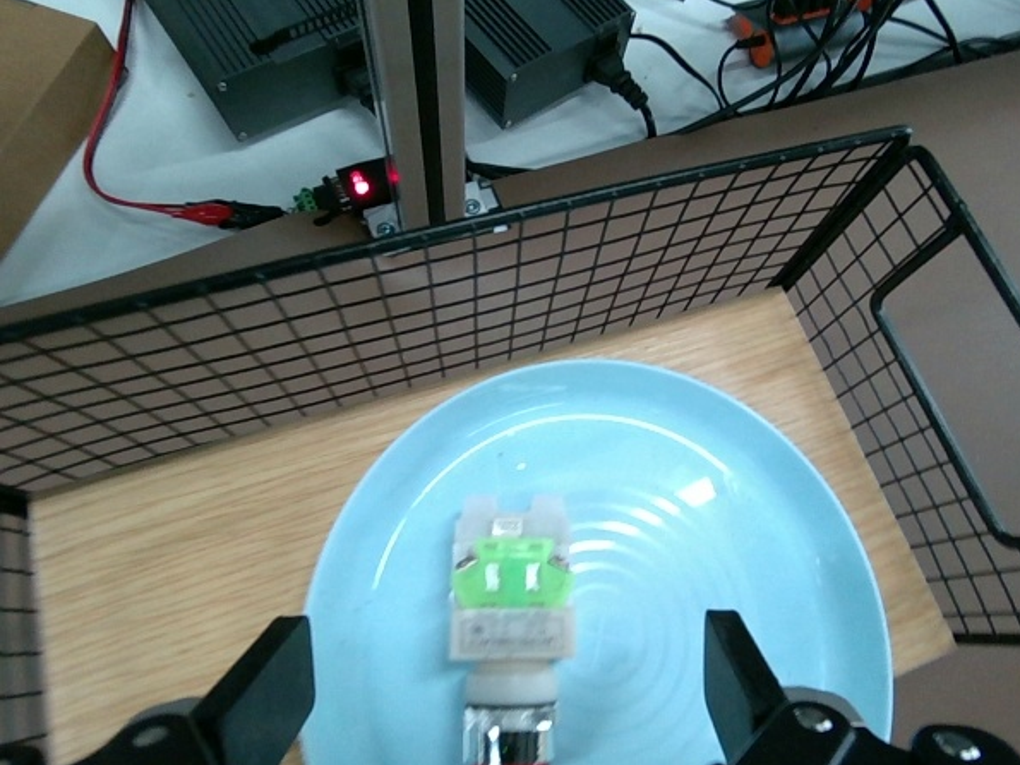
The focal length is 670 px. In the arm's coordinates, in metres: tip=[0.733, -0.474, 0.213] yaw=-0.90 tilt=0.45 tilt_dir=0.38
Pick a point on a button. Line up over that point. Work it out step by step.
Button: at (510, 594)
Going straight down, the gripper lands at: (503, 625)
Gap right in the image ≈ 0.002 m
Gap up in the image ≈ 0.009 m
Image right, in the arm's axes = (cos(yaw), sin(yaw)) = (cos(-0.90), sin(-0.90)) = (0.622, -0.783)
Image up, in the arm's axes = (-sin(yaw), cos(yaw)) = (0.783, 0.622)
Move = gap right × image right + gap up × image up = 0.002 × (0.622, -0.783) + 0.009 × (0.783, 0.622) = (0.008, 0.004) m
Target = tip + move = (0.733, -0.474) + (0.008, 0.004) = (0.741, -0.470) m
Length of the move = √(0.008² + 0.004²) = 0.009 m
Already lined up (within 0.02 m)? 0.009 < 0.02, so yes
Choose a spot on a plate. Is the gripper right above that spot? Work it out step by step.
Plate: at (738, 541)
Going straight down, the gripper lands at: (503, 625)
Gap right in the image ≈ 0.083 m
Gap up in the image ≈ 0.025 m
Image right, in the arm's axes = (cos(yaw), sin(yaw)) = (cos(-0.90), sin(-0.90)) = (0.622, -0.783)
Image up, in the arm's axes = (-sin(yaw), cos(yaw)) = (0.783, 0.622)
Move = gap right × image right + gap up × image up = 0.083 × (0.622, -0.783) + 0.025 × (0.783, 0.622) = (0.071, -0.049) m
Target = tip + move = (0.733, -0.474) + (0.071, -0.049) = (0.804, -0.523) m
Length of the move = √(0.071² + (-0.049)²) = 0.086 m
Lined up (within 0.02 m)? 0.086 ≥ 0.02, so no
